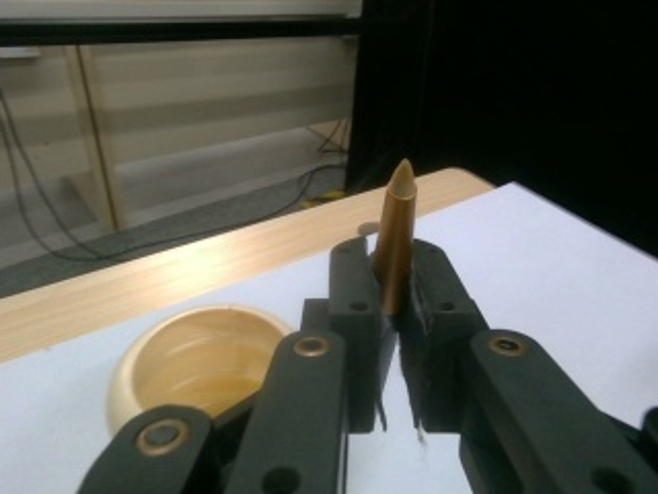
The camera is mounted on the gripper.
- the point at x=177, y=202 range from camera: 177cm
- direct distance the point at x=101, y=443–the point at x=517, y=363: 30cm
- the point at x=253, y=128/the point at x=97, y=175 farther from lens: the point at x=253, y=128
- the point at x=70, y=449 depth: 28cm
- the point at x=97, y=175 distance from the point at x=177, y=202: 39cm
- farther from camera (the point at x=208, y=124 vs the point at x=517, y=363): the point at x=208, y=124
- the point at x=101, y=443 depth: 28cm
- range the point at x=208, y=124 to the point at x=253, y=128: 19cm
